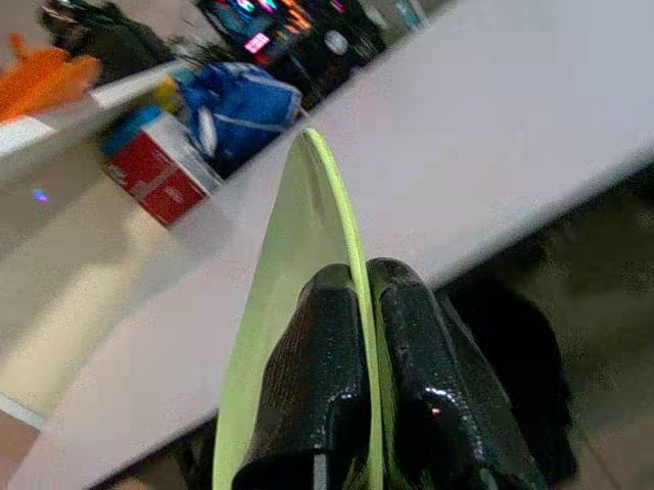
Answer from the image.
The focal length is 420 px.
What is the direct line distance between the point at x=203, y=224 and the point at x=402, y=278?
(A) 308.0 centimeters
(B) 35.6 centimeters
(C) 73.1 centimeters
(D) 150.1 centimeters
(C) 73.1 centimeters
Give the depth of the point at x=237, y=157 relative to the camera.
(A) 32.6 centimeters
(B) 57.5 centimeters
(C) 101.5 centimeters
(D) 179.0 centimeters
(C) 101.5 centimeters
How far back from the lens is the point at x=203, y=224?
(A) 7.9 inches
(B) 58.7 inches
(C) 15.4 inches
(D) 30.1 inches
(D) 30.1 inches
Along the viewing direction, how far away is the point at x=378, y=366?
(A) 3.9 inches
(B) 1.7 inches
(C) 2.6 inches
(C) 2.6 inches
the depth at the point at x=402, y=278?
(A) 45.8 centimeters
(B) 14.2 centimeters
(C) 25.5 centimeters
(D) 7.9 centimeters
(D) 7.9 centimeters
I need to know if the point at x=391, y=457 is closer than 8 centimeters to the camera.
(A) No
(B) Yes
(B) Yes
